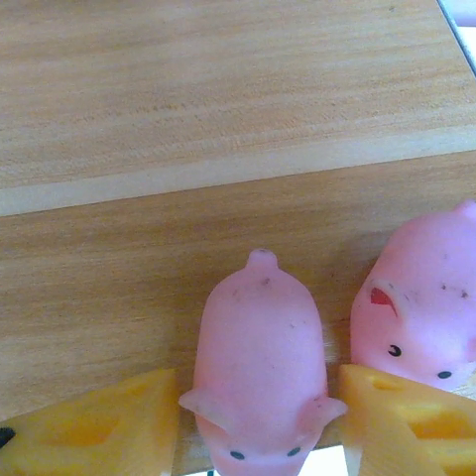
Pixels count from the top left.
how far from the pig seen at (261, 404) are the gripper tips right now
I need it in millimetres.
17

